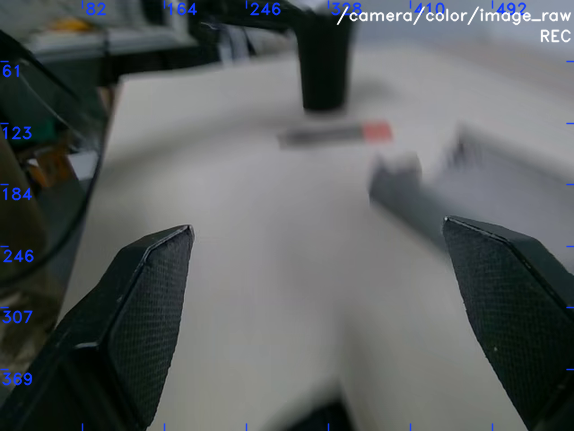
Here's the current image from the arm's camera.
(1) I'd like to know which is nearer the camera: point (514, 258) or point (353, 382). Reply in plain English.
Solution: Point (514, 258) is the nearer one.
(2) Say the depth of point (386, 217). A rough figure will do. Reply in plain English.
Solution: Roughly 284 millimeters.
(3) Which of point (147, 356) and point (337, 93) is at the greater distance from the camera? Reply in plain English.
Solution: Point (337, 93) lies farther out.
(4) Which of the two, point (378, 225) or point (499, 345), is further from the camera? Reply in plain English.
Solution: Point (378, 225) is the more distant one.
